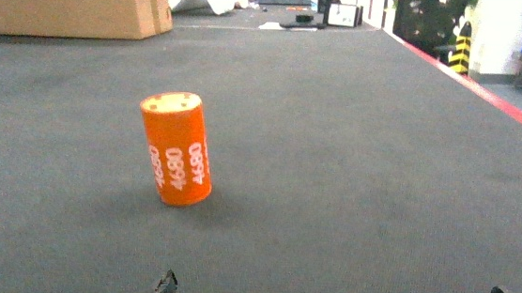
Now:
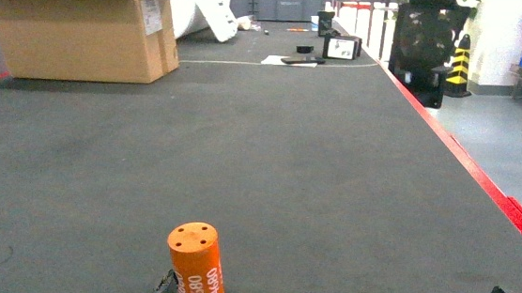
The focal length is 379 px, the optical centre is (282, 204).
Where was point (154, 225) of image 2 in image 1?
[134, 136]
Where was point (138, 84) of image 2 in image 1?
[129, 39]
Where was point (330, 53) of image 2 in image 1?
[330, 20]
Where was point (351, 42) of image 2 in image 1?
[353, 8]
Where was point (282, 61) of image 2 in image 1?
[280, 26]
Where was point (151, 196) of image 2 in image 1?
[133, 115]
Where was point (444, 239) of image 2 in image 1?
[468, 149]
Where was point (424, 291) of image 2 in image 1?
[451, 189]
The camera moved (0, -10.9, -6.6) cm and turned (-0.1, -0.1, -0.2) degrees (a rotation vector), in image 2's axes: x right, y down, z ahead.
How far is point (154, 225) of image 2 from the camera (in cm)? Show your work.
In image 1: (134, 136)
Lens distortion: small
Corrected for the turn = (134, 136) rotated by (0.1, 0.1, 0.2) degrees = (135, 135)
Parallax in y = 135 - 225 = -90 px
Pixels from centre = 135 - 204 = -69 px
Depth = (focal length * move down - pixels from centre * move ahead) / parallax = (379 * (-10.9) - (-69) * (-6.6)) / (-90) = (-4131.1 - 455.4) / (-90) = -4586.5 / (-90) = 51.0 cm
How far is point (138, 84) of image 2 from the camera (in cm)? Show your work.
In image 1: (129, 39)
Lens distortion: small
Corrected for the turn = (129, 39) rotated by (0.1, 0.1, 0.2) degrees = (130, 38)
Parallax in y = 38 - 84 = -46 px
Pixels from centre = 38 - 204 = -166 px
Depth = (focal length * move down - pixels from centre * move ahead) / parallax = (379 * (-10.9) - (-166) * (-6.6)) / (-46) = (-4131.1 - 1095.6) / (-46) = -5226.7 / (-46) = 113.6 cm
